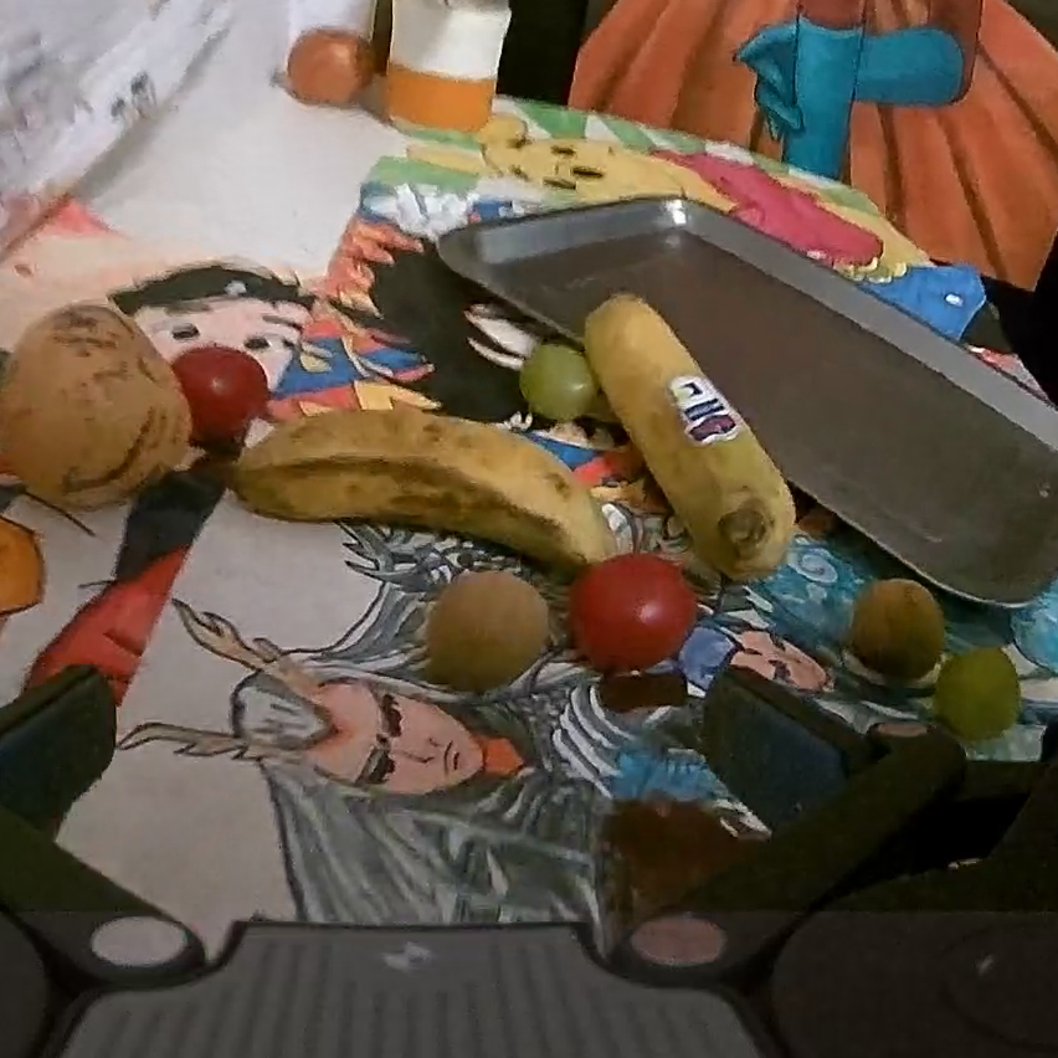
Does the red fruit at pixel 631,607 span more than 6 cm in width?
no
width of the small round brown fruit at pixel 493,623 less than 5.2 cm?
yes
